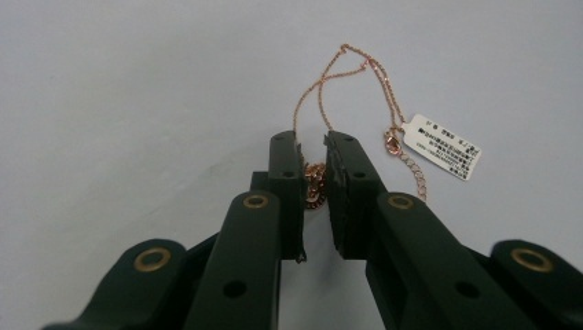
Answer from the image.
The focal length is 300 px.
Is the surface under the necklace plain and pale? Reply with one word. Yes
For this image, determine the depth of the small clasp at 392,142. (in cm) 11.7 centimeters from the camera.
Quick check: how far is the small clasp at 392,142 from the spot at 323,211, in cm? Approximately 4.2 centimeters.
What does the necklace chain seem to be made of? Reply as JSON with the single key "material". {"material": "metal"}
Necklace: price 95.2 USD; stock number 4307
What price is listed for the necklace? 95.2 USD
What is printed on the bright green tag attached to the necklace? The tag isn't green; it is white with dark printing on it.
